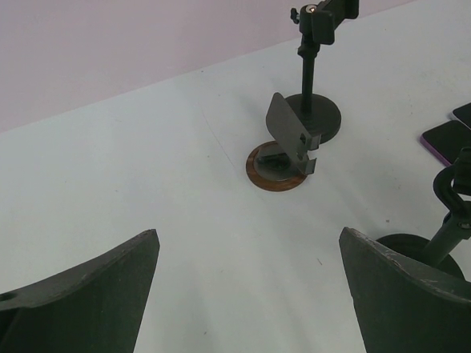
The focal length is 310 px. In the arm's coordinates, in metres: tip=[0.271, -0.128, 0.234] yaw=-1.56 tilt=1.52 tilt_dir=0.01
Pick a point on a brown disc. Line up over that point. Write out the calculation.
Brown disc: at (280, 186)
Spot straight below the gripper: (274, 335)
Error right in the image ≈ 0.018 m
Error up in the image ≈ 0.193 m
Image right, in the arm's axes = (cos(yaw), sin(yaw)) = (cos(-1.56), sin(-1.56)) = (0.011, -1.000)
Image up, in the arm's axes = (-sin(yaw), cos(yaw)) = (1.000, 0.011)
Move = error right * image right + error up * image up = 0.018 * (0.011, -1.000) + 0.193 * (1.000, 0.011) = (0.193, -0.016) m
New position = tip + move = (0.271, -0.128) + (0.193, -0.016) = (0.464, -0.144) m
Distance to move = sqrt(0.193^2 + (-0.016)^2) = 0.194 m
Lined up to begin with (within 0.02 m)? 0.194 >= 0.02, so no
